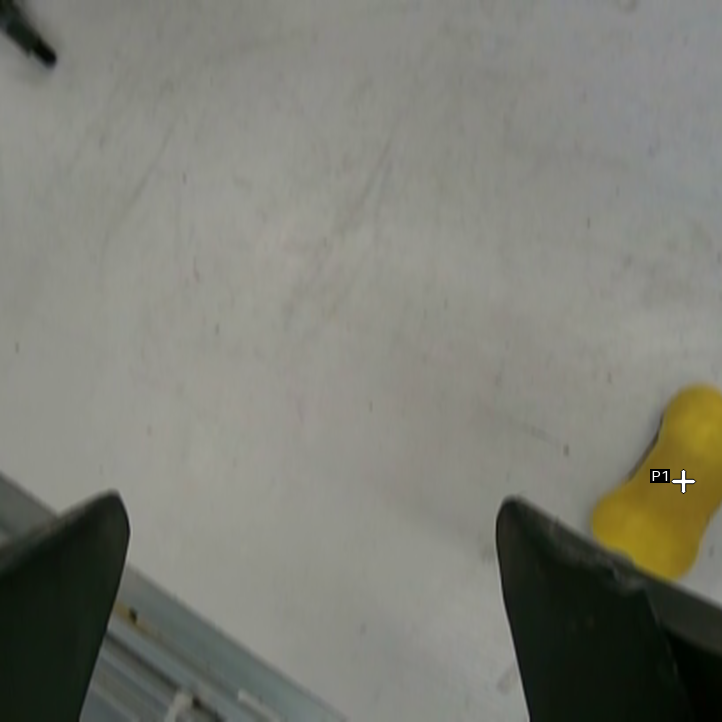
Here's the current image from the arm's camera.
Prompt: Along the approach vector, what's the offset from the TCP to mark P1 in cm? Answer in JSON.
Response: {"result_cm": 6.8}

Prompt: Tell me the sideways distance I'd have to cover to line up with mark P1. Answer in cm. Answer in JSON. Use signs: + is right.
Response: {"right_cm": 13.5}

